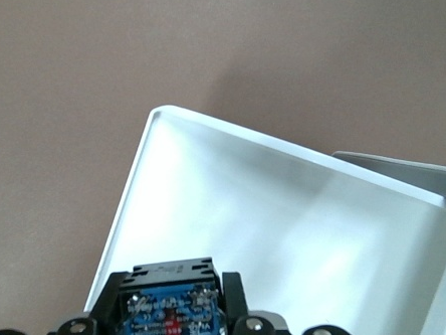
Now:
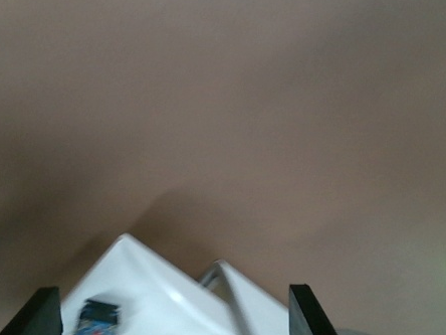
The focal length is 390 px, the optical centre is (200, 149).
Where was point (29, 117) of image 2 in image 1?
[0, 49]
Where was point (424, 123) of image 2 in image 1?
out of view
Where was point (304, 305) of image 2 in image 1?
on the gripper
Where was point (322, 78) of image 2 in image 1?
out of view
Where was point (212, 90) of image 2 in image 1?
out of view
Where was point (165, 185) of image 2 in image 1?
[208, 81]
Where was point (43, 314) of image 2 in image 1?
on the gripper
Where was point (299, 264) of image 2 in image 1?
out of view
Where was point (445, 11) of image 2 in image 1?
out of view
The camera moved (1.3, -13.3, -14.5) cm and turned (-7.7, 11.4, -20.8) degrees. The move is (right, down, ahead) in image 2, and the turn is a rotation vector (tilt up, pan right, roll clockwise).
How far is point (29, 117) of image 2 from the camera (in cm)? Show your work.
Same point in image 1: (0, 49)
Lens distortion: small
With the camera's turn undone = (0, 49) rotated by (7.7, -11.4, 20.8) degrees = (-54, -120)
Disparity in y = -120 − 117 = -237 px
Pixels from centre = -120 − 149 = -269 px
Depth = (focal length × move down − pixels from centre × move ahead) ÷ disparity = (390 × (-13.3) − (-269) × (-14.5)) ÷ (-237) = (-5187 − 3900.5) ÷ (-237) = -9087.5 ÷ (-237) = 38.3 cm
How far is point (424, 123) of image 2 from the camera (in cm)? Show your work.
Same point in image 1: out of view, so can't triangulate
Depth by eye ≈ 46.3 cm
